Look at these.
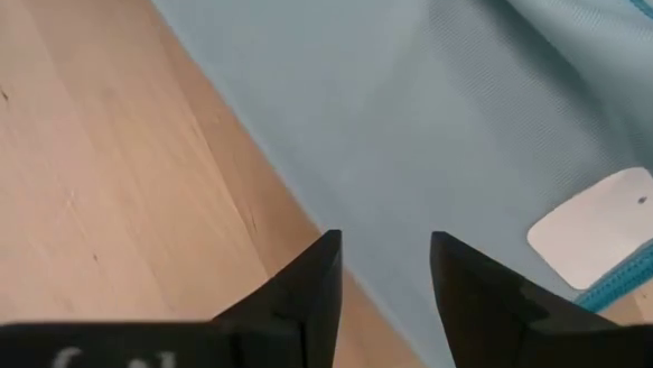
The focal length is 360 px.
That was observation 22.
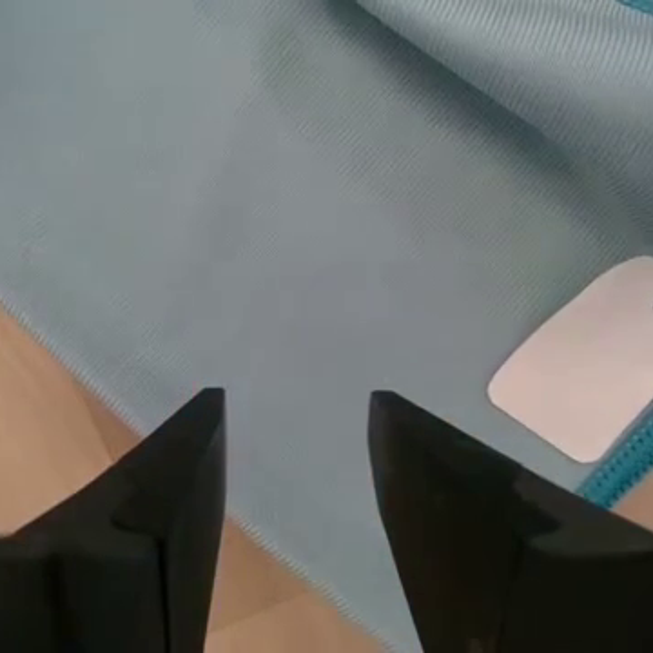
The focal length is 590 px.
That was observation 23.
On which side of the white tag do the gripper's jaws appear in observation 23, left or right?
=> left
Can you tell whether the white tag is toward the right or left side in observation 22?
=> right
